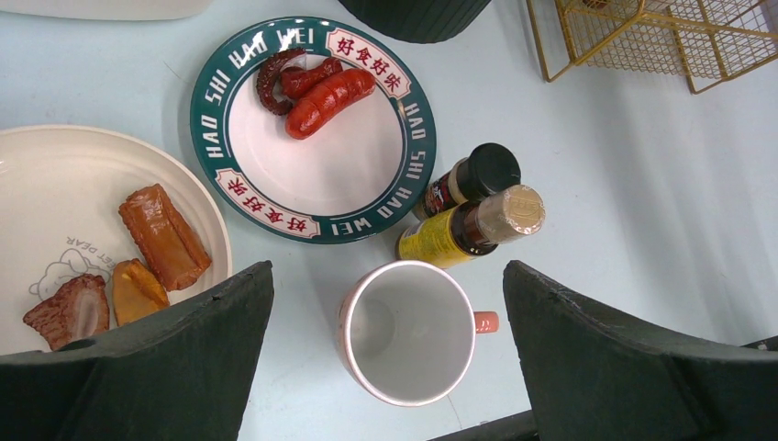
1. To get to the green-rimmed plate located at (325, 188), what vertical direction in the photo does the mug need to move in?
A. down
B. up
B.
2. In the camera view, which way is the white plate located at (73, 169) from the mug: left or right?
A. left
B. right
A.
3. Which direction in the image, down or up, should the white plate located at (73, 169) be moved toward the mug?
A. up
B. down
B.
